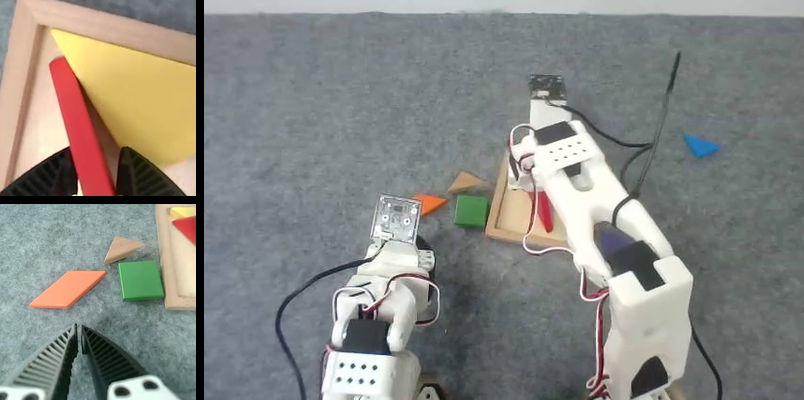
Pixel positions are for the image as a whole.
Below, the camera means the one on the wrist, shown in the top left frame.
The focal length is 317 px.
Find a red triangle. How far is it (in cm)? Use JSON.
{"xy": [84, 129], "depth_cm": 11.6}
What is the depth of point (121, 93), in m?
0.127
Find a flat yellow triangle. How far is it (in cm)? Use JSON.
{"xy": [174, 104], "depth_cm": 12.4}
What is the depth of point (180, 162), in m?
0.131
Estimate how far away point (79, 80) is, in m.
0.128
